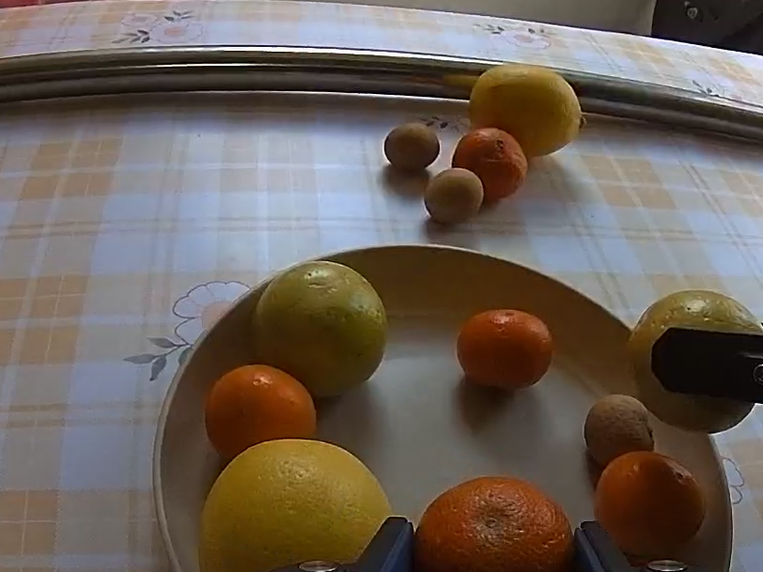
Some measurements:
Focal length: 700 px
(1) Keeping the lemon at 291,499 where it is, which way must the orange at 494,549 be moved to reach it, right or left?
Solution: left
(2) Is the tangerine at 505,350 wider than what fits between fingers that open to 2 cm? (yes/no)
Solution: Yes.
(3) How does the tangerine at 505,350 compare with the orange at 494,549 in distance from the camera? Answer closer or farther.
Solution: farther
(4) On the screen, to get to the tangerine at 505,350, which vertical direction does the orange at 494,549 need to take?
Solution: up
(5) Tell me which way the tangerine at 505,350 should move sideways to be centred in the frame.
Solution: left
